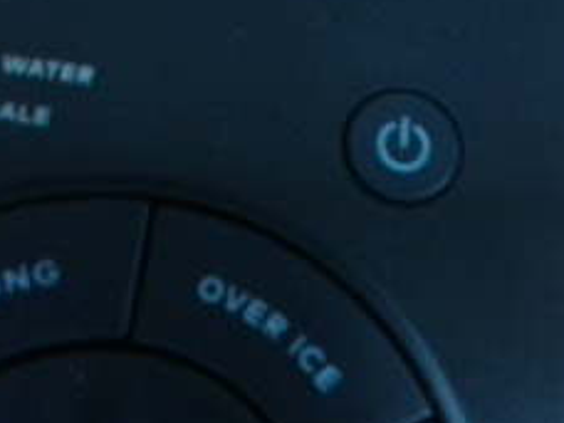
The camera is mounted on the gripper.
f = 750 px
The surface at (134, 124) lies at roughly 7.5 centimeters from the camera.
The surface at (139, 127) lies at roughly 7.5 centimeters from the camera.
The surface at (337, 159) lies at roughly 7.6 centimeters from the camera.
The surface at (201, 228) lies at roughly 7.2 centimeters from the camera.
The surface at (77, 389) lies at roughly 6.8 centimeters from the camera.
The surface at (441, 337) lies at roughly 7.2 centimeters from the camera.
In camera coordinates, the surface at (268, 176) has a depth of 7.5 centimeters.
